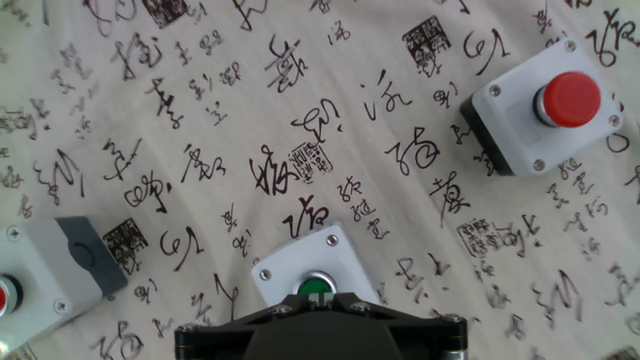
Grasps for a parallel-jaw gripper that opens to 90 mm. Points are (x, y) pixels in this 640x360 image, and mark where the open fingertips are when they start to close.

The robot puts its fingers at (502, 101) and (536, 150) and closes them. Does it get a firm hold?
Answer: No

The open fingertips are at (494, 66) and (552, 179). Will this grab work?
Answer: Yes

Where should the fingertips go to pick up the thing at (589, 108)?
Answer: [[518, 51], [566, 173]]

